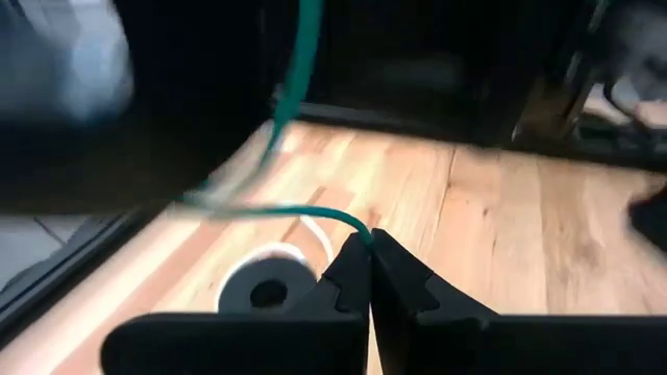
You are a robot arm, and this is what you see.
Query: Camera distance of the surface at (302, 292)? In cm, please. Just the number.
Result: 22.7
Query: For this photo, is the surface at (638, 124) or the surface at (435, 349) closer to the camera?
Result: surface at (435, 349)
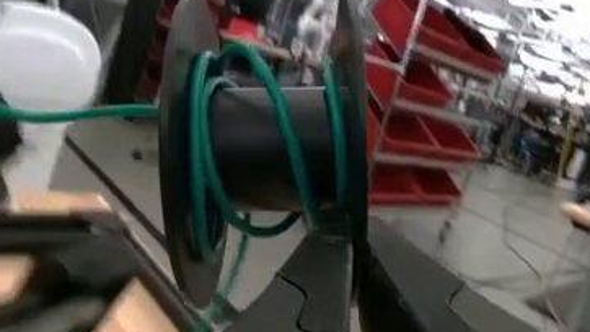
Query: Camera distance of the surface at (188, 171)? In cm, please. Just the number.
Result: 11.6
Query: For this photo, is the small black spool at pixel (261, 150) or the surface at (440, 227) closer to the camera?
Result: small black spool at pixel (261, 150)
